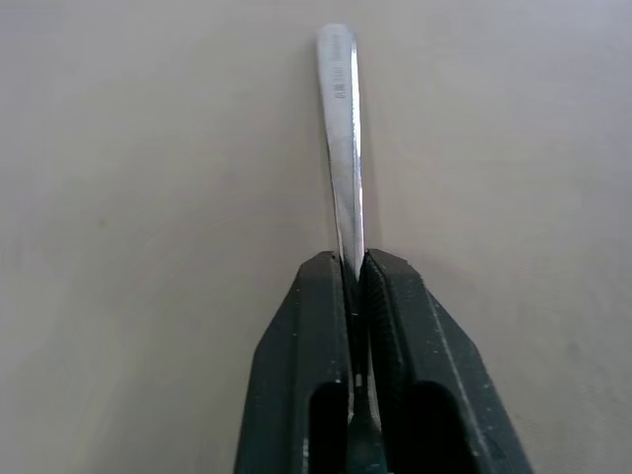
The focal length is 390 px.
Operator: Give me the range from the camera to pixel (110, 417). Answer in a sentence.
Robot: From the viewpoint of this photo, pixel (110, 417) is 86 mm away.
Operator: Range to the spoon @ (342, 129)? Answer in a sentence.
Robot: From the viewpoint of this photo, the spoon @ (342, 129) is 110 mm away.
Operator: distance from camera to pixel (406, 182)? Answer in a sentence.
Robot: In this image, the depth of pixel (406, 182) is roughly 105 mm.
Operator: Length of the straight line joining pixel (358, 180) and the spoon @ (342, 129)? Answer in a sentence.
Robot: As the crow flies, pixel (358, 180) to the spoon @ (342, 129) is 16 mm.
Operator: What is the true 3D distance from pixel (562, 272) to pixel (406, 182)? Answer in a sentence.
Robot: From pixel (562, 272) to pixel (406, 182) it is 44 mm.
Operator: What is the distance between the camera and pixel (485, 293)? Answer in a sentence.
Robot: Pixel (485, 293) is at a depth of 92 mm.
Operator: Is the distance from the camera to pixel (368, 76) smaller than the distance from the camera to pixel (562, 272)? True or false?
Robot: False
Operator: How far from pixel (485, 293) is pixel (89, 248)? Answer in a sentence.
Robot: The segment joining pixel (89, 248) and pixel (485, 293) has a length of 103 mm.
